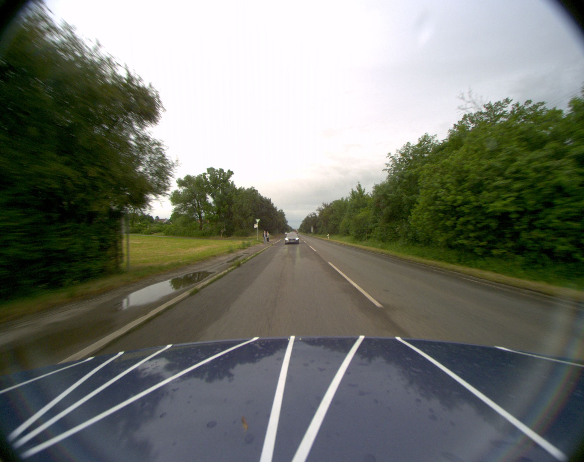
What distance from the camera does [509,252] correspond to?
8.28m

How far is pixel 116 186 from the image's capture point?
6553 mm

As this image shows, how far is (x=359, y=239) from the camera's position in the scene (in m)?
29.4

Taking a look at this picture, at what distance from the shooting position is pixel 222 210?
147 feet

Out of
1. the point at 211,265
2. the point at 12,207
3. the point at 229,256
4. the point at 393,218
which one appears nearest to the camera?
the point at 12,207

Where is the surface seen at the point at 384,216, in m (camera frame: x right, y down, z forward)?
(9.77, -1.76, 21.84)

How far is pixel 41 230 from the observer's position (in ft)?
16.7

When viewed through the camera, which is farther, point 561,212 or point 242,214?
point 242,214

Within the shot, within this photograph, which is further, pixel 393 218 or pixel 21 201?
pixel 393 218

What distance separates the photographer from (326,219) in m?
51.7

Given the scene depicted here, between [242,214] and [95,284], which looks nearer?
[95,284]

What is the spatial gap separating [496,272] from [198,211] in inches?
2082

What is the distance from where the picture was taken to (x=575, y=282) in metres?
6.68

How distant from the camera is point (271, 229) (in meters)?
53.3

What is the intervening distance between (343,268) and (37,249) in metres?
9.37

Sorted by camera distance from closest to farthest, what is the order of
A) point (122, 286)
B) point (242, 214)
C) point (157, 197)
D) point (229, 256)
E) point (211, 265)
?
point (122, 286) < point (157, 197) < point (211, 265) < point (229, 256) < point (242, 214)

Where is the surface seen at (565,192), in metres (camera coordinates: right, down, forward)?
(9.34, -1.41, 7.04)

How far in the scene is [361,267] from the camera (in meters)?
9.47

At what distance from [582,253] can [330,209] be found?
152ft

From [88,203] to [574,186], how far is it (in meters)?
14.1

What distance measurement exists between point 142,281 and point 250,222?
122ft

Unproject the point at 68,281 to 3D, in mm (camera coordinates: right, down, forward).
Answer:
(-6155, 1311, 5629)

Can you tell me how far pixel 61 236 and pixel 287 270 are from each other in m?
6.85
